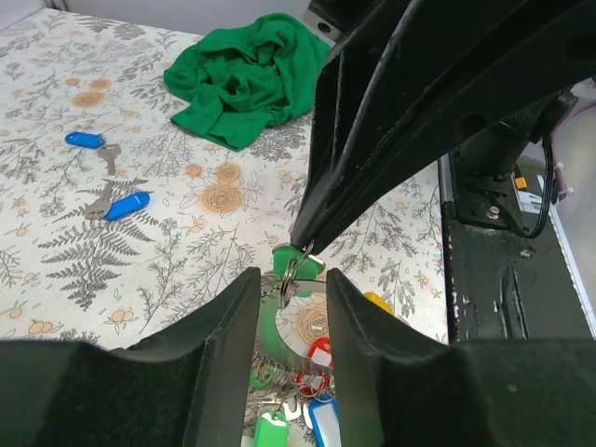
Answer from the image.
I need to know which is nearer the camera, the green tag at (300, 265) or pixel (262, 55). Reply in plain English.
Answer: Of pixel (262, 55) and the green tag at (300, 265), the one nearer the lens is the green tag at (300, 265).
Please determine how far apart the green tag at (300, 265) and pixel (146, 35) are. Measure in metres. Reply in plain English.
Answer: distance from the green tag at (300, 265) to pixel (146, 35) is roughly 0.634 m
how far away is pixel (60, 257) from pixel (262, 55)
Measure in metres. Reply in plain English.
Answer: The real-world distance between pixel (262, 55) and pixel (60, 257) is approximately 0.369 m.
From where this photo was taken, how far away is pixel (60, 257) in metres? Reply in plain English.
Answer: From where the picture was taken, pixel (60, 257) is about 0.321 m away.
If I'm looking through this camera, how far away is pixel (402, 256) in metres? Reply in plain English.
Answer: Pixel (402, 256) lies at roughly 0.354 m from the camera.
